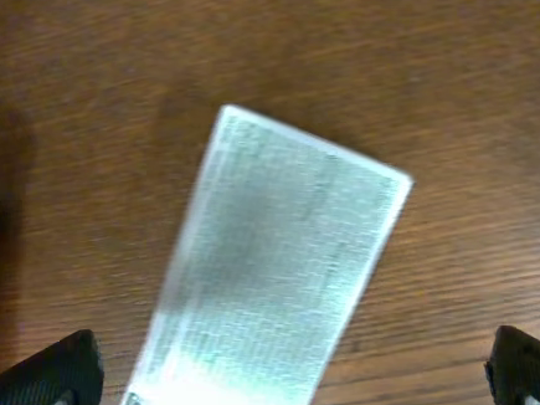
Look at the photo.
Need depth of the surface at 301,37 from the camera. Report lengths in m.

Close to 0.129 m.

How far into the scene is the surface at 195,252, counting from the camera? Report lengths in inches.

About 5.4 in from the camera.

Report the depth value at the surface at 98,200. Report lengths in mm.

Looks like 150 mm.

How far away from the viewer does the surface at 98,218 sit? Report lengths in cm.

Around 15.1 cm.

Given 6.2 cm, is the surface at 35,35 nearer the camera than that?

no

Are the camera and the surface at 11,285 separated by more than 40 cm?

no

